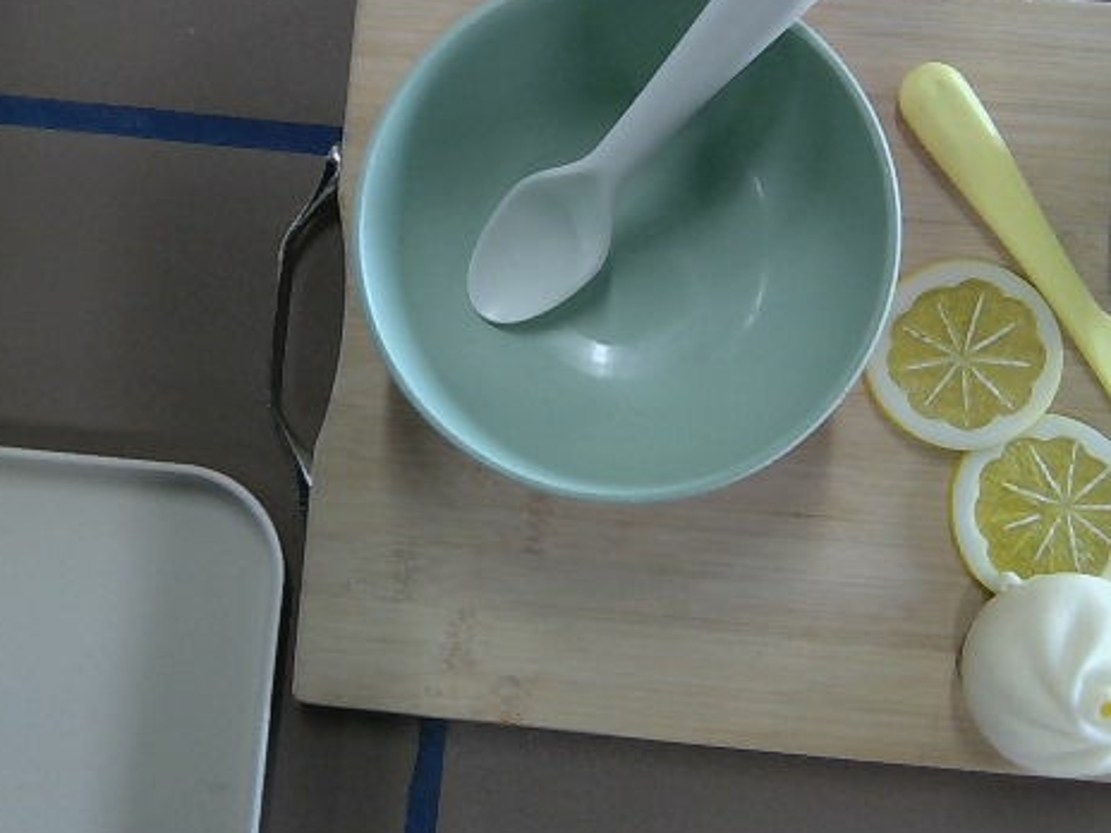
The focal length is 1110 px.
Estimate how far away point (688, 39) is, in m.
0.277
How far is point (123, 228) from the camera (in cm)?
36.9
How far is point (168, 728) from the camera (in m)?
0.361
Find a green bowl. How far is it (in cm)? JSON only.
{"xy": [726, 324], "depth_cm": 31.5}
